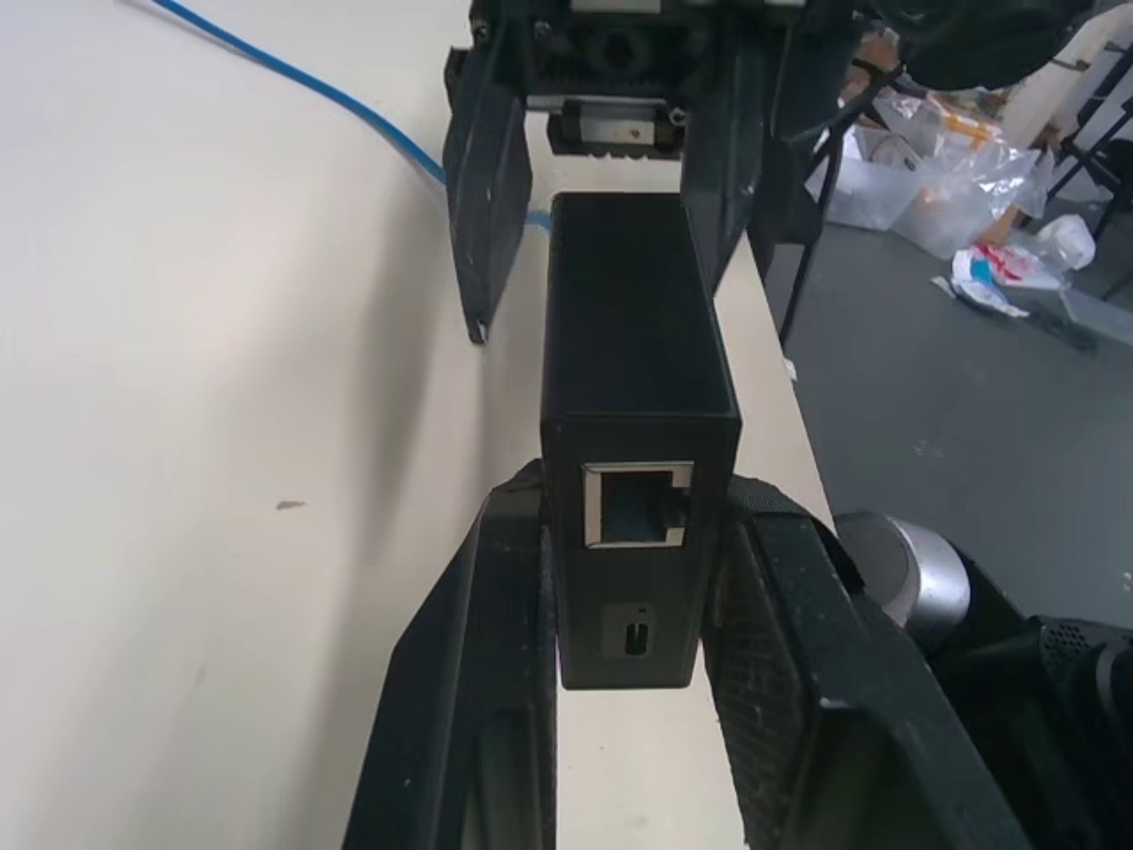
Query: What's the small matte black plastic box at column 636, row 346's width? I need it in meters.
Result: 0.021 m
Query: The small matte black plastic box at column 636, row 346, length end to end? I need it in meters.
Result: 0.072 m
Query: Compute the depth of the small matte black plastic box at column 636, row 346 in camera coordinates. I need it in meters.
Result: 0.079 m
